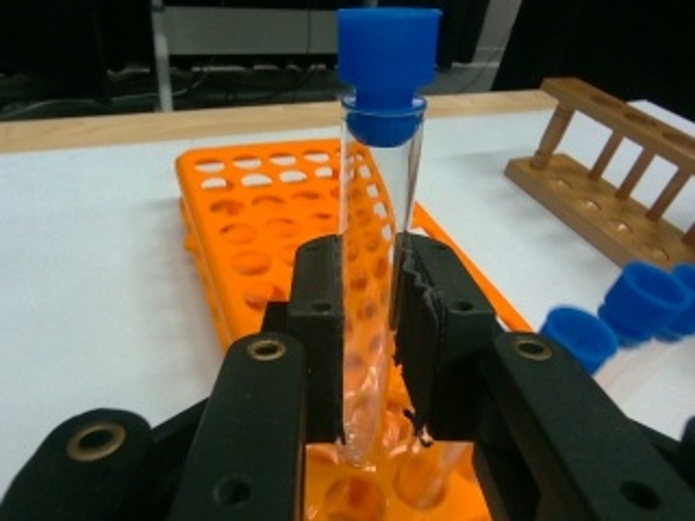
Q1. Does the camera see the point at <691, 72> from a shorter distance than the orange rack @ <261, 207>?
A1. no

Q2. Along the viewing direction, how far away is the blue cap @ <387, 66>? (in inches)
A2. about 2.4 inches

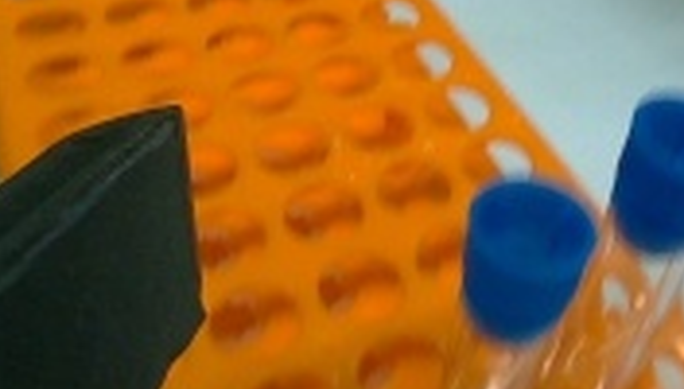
Q3. Does the camera see the point at <615, 44> from a shorter distance than the point at <36, 355>?
A3. no

Q4. Along the viewing direction, how far away is the point at <639, 262>? (in inches)
A4. about 4.6 inches

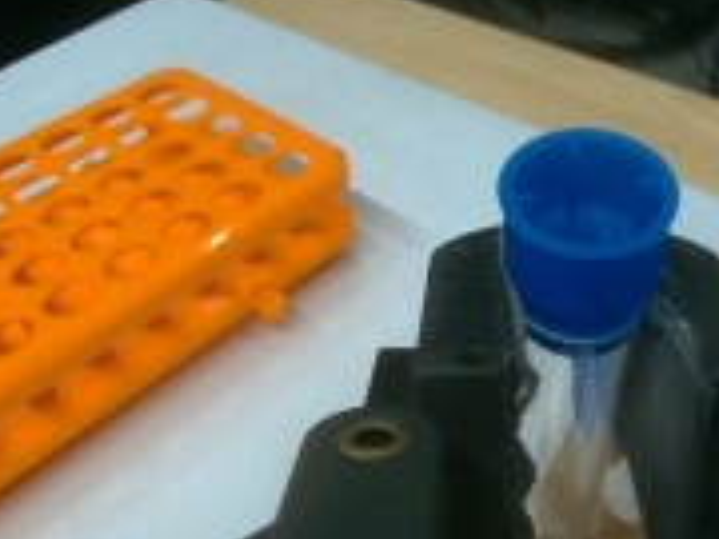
Q5. Does the camera see the point at <21, 89> from a shorter distance than the point at <289, 257>?
A5. no

Q6. Along the viewing direction, how far away is the blue cap @ <589, 237>? (in inches)
A6. about 2.8 inches

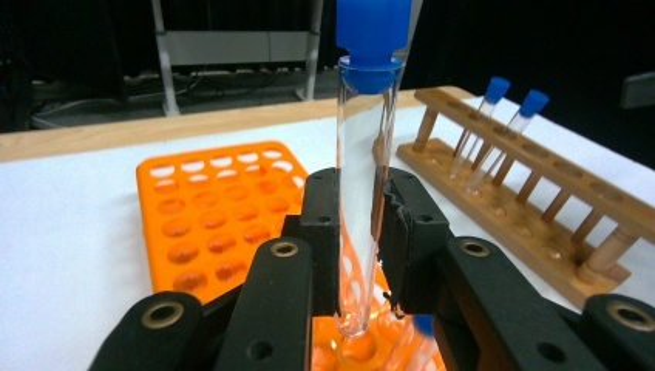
Q7. Does the camera see the point at <566, 161> from a shorter distance than the tube @ <363, 192>?
A7. no

Q8. Along the viewing direction, how far away is the point at <217, 351>? (in inches)
A8. about 2.4 inches

